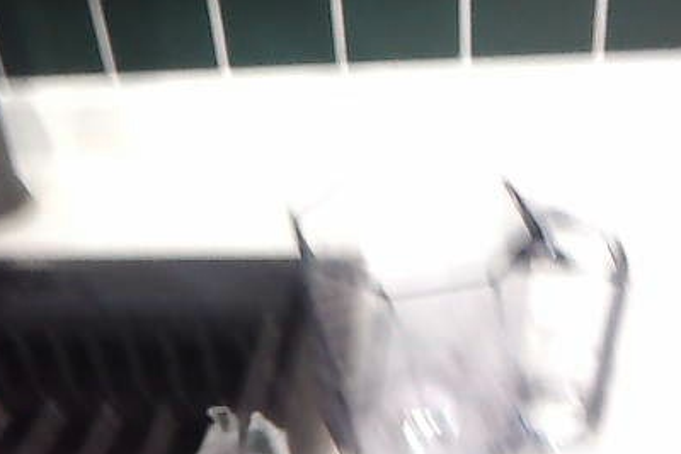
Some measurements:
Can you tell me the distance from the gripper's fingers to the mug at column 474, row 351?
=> Approx. 10.0 inches.
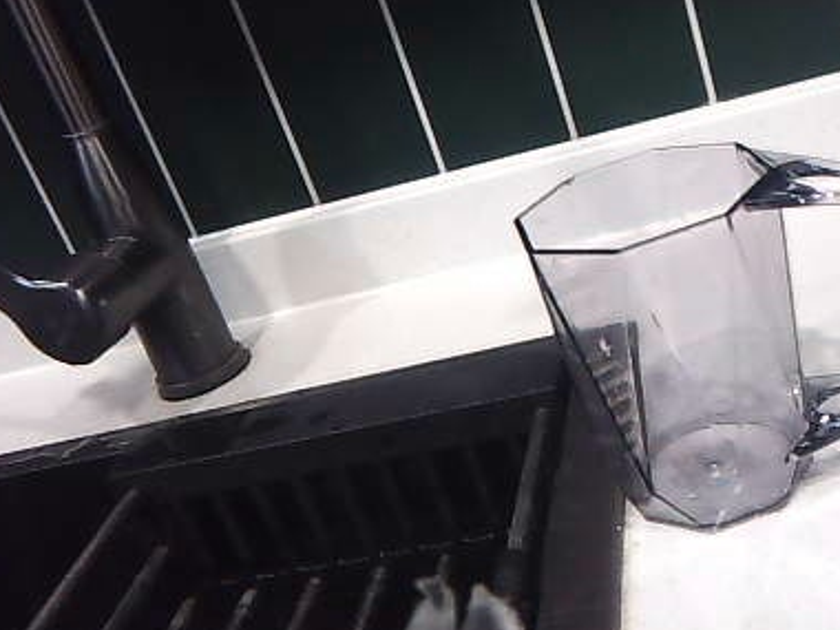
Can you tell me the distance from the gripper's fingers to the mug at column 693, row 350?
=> Approx. 7.6 inches.
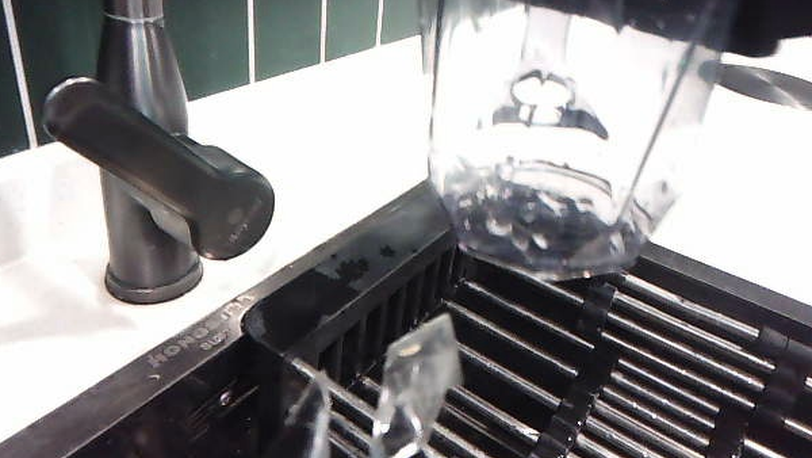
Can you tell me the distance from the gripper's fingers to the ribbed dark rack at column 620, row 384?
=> Approx. 13.5 inches.
